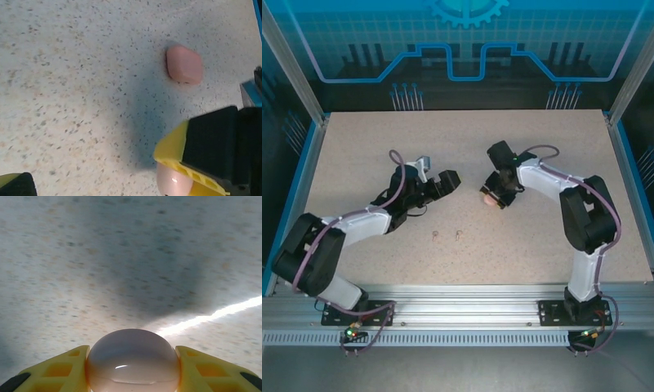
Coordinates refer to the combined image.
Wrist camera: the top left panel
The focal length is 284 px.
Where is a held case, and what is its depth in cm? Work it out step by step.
Position in the image: (170, 184)
Opposite edges: (157, 177), (189, 193)
Span in pixels = sqrt((189 - 157)^2 + (193 - 177)^2) = 36 px
Real span: about 2.9 cm
Distance from the camera = focal length * real span / span in pixels = 284 * 2.9 / 36 = 22.9 cm
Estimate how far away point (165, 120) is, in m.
0.31
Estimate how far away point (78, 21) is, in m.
0.25
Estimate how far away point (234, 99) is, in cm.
47.3
